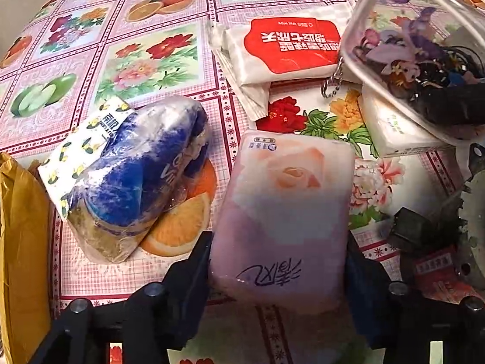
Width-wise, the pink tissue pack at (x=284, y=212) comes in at 5.5 cm.
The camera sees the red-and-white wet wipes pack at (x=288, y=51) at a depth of 14.6 cm.
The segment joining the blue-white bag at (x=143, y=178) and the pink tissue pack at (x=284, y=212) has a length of 5.9 cm.
